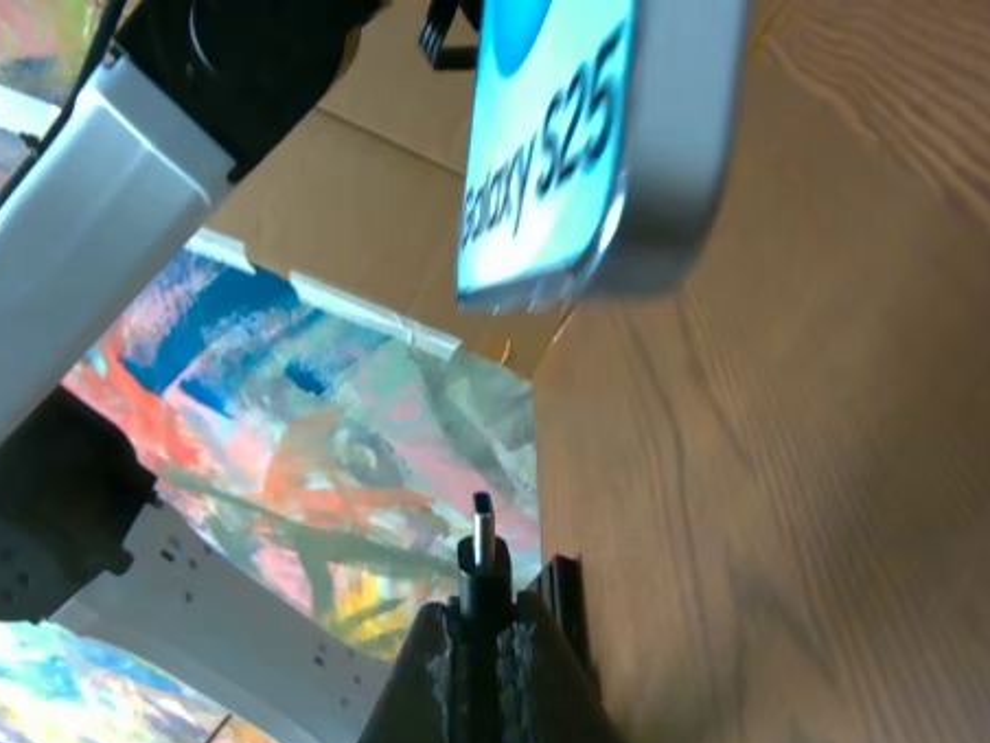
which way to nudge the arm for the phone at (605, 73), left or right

right

